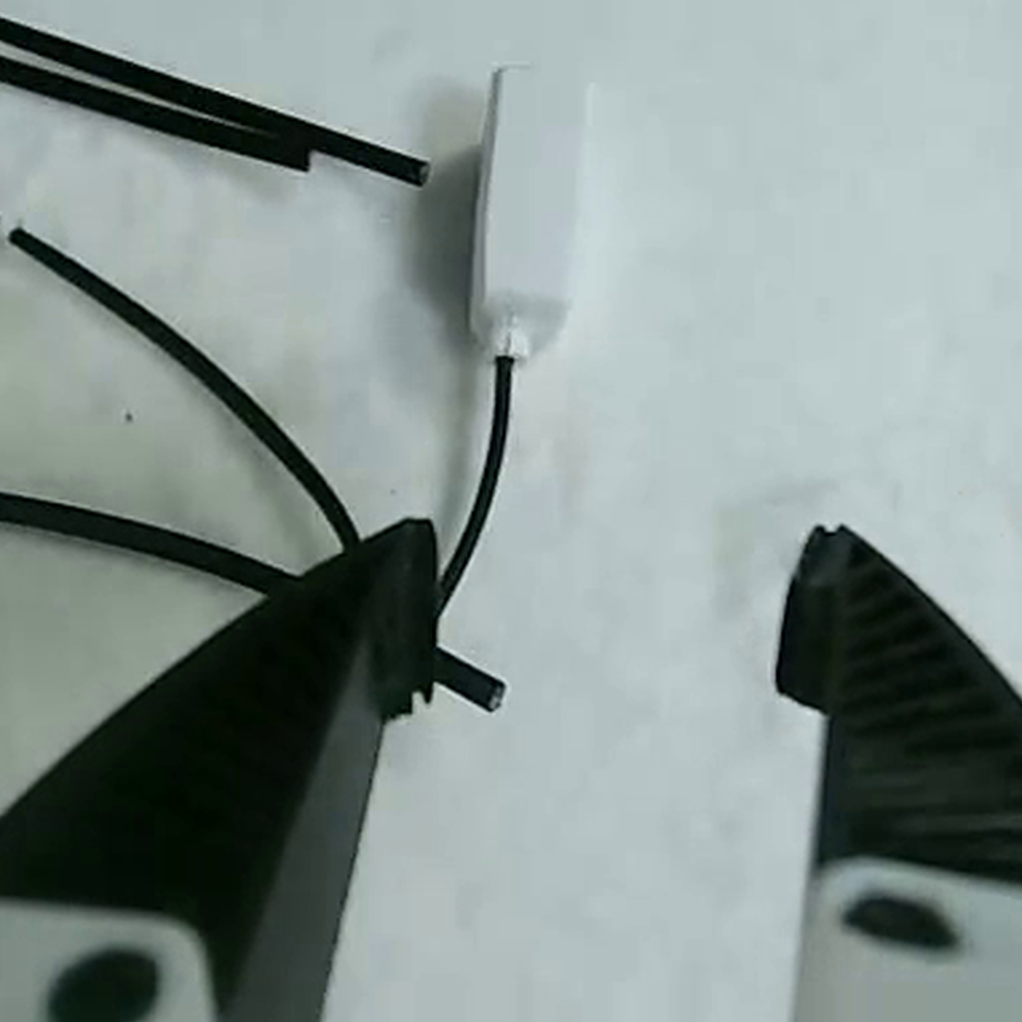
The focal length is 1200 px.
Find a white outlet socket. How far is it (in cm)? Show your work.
Position in the image: (531, 210)
Edge pixels: (516, 356), (540, 68)
Span in the image = sqrt((540 - 516)^2 + (356 - 68)^2) = 289 px
Real span: about 5.6 cm
Depth = focal length * real span / span in the image = 1200 * 5.6 / 289 = 23.3 cm
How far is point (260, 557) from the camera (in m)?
0.226
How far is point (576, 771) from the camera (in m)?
0.219
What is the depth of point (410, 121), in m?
0.260
